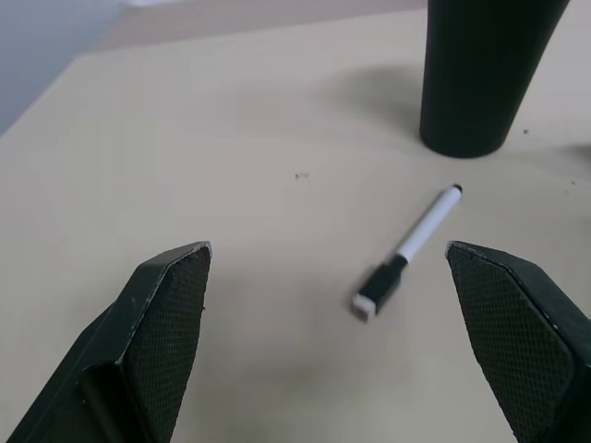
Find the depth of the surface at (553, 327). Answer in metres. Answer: around 0.062 meters
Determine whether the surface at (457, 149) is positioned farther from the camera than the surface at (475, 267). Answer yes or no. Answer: yes
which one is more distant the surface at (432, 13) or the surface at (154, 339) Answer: the surface at (432, 13)
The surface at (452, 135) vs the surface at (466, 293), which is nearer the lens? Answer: the surface at (466, 293)
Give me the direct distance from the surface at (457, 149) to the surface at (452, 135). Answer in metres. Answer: around 0.011 meters
